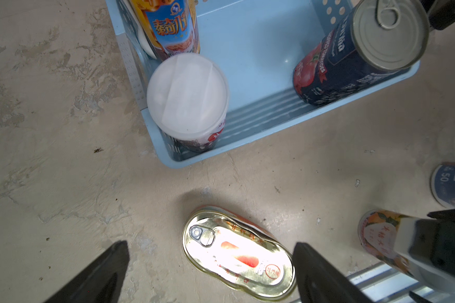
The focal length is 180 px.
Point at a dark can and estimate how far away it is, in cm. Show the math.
Position in the image: (376, 42)
Endpoints: (343, 18), (377, 82)
Size in the image = √((377 − 343)² + (82 − 18)²) = 72 px
Real size ≈ 6.6 cm
Depth = focal length × real size ÷ size in the image = 180 × 6.6 ÷ 72 = 16.5 cm
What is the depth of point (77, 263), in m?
0.240
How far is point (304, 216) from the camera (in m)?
0.253
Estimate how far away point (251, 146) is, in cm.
25.8
